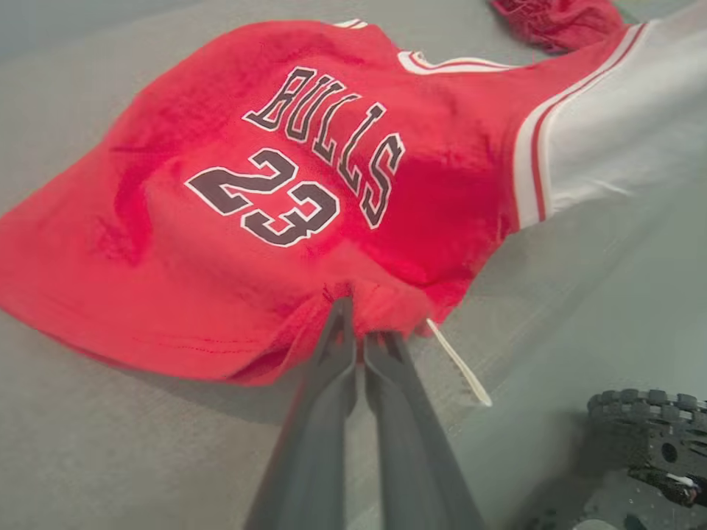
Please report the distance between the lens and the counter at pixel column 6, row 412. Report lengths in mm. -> around 202 millimeters
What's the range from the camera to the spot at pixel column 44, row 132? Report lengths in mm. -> around 282 millimeters
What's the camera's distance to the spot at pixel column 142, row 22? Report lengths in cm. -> around 36.3 centimeters
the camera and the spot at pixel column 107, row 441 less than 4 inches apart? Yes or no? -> no
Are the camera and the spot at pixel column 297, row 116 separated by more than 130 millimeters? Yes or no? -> yes
